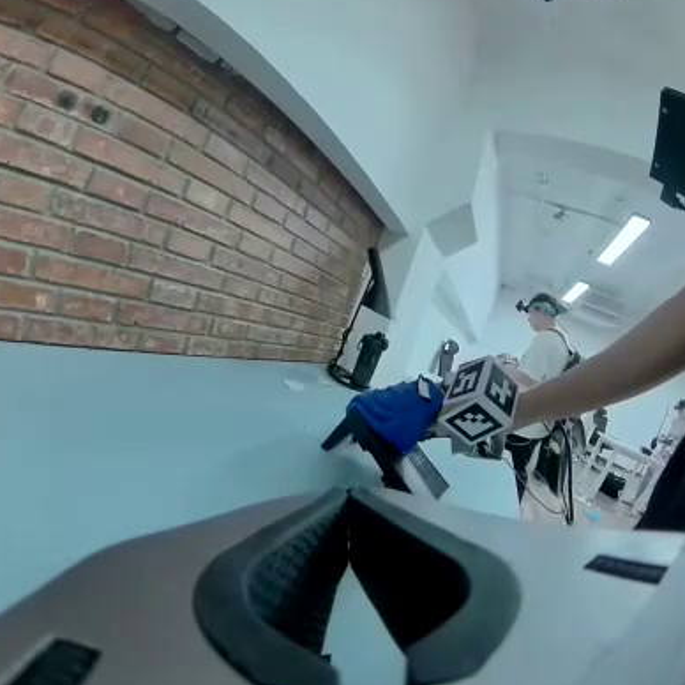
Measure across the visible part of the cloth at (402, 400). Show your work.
Physical size: about 10.0 cm
Opposite edges: (377, 431), (418, 381)
Apparent size = sqrt((418 - 377)^2 + (431 - 381)^2) = 65 px
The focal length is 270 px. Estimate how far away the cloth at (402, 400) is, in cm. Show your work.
Distance from the camera = focal length * physical size / apparent size = 270 * 10.0 / 65 = 41.5 cm
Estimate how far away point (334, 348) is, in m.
1.192
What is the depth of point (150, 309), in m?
0.517
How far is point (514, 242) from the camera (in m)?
3.961
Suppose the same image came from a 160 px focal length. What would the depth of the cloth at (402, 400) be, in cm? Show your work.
Distance from the camera = focal length * physical size / apparent size = 160 * 10.0 / 65 = 24.6 cm
